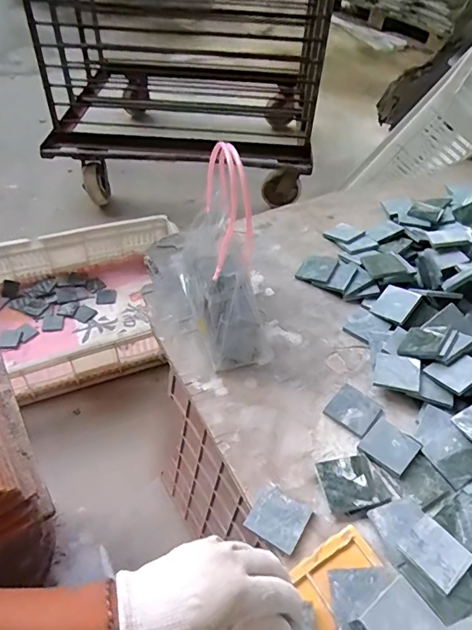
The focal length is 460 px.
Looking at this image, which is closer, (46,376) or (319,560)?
(319,560)

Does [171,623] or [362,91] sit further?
[362,91]

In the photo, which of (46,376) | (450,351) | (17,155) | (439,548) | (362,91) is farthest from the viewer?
(362,91)

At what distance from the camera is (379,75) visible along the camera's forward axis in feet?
6.569

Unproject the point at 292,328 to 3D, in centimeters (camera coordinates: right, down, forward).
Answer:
(7.1, 1.7, 58.1)

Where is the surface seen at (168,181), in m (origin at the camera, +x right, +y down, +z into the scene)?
(-0.216, -0.427, 1.473)

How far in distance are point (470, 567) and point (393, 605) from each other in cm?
8.4

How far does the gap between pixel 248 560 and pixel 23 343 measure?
0.861 metres

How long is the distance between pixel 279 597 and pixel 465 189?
0.737 metres

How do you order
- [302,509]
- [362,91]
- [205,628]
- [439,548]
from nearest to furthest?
[205,628] → [439,548] → [302,509] → [362,91]

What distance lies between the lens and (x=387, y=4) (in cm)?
207.2

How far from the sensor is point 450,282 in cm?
59.2

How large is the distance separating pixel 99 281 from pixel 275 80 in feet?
3.145

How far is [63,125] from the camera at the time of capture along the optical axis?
3.782 ft

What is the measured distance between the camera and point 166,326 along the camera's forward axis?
0.567 metres

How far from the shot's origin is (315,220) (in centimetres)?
72.3

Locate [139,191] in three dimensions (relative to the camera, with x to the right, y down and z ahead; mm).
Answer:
(-299, -381, 1419)

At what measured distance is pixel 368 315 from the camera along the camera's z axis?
59.9cm

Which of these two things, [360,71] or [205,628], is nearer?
[205,628]

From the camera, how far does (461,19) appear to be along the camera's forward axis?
3.519 feet

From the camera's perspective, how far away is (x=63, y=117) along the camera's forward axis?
1122mm

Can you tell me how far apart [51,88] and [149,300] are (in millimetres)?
730

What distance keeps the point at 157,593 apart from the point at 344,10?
2.541 metres
